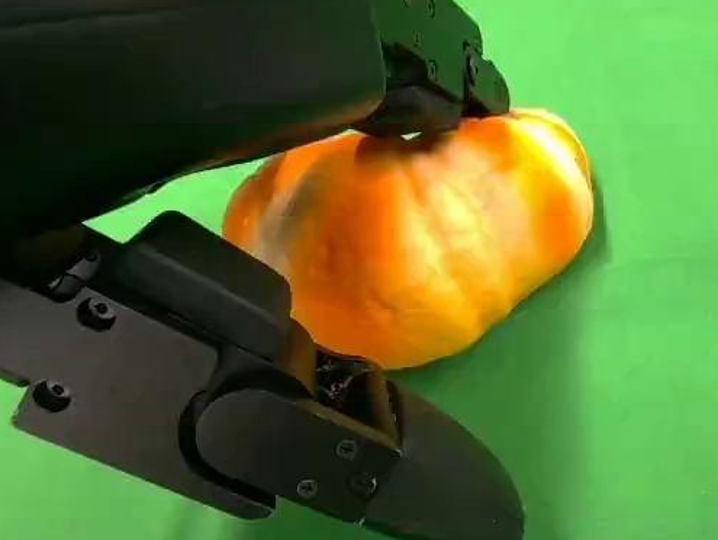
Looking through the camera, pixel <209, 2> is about 7 cm away.
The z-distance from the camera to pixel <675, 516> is 11 cm.
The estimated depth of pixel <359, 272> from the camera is 13 cm.
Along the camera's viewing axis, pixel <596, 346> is 14 cm out.
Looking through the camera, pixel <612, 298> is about 15 cm away.
